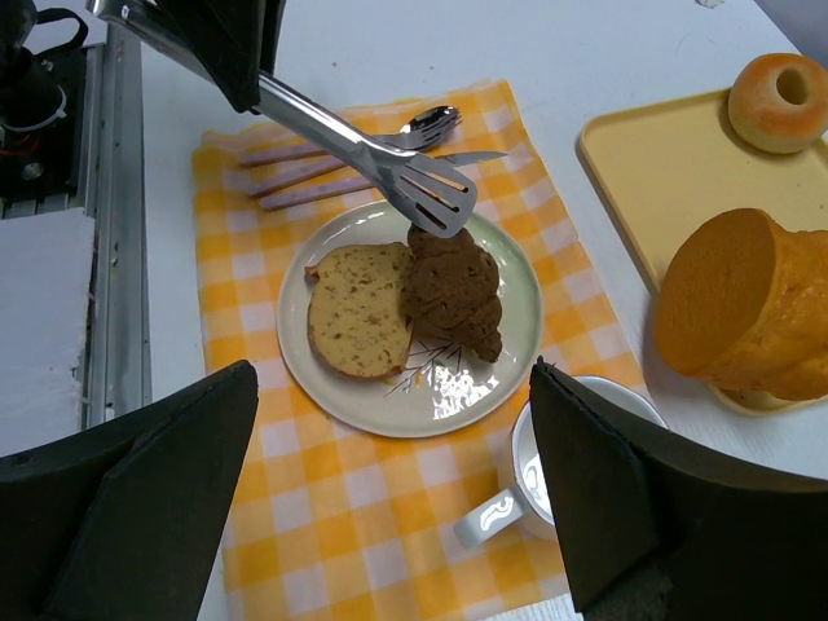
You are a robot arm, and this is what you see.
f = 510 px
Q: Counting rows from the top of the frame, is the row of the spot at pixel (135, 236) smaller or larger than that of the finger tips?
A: smaller
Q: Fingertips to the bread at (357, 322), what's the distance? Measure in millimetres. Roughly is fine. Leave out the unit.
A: 226
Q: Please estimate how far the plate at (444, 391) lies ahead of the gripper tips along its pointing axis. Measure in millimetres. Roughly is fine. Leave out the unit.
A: 113
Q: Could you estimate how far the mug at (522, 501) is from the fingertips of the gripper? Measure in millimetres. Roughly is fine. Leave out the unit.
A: 137
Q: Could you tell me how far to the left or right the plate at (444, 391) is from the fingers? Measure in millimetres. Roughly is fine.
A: 28 right
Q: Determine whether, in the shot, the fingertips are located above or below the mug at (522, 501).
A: above
